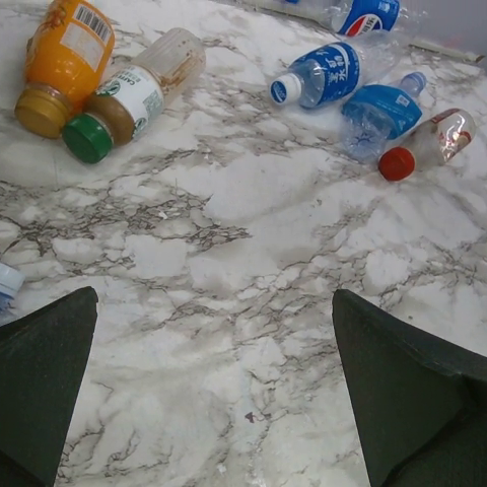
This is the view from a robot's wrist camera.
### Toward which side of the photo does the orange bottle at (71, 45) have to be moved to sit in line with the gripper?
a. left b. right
b

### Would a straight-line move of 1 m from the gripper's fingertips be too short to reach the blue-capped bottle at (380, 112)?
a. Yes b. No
b

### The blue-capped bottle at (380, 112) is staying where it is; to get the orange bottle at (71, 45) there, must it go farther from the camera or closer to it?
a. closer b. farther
b

